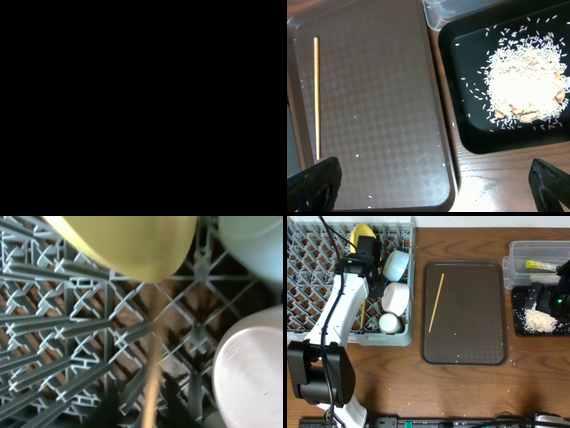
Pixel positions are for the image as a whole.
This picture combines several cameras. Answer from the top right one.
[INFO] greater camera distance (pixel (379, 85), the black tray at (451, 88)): pixel (379, 85)
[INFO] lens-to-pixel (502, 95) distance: 28.0 cm
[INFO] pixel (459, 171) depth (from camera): 30.4 cm
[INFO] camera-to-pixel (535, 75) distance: 26.5 cm
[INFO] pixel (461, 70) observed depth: 29.7 cm
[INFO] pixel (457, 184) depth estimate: 30.6 cm
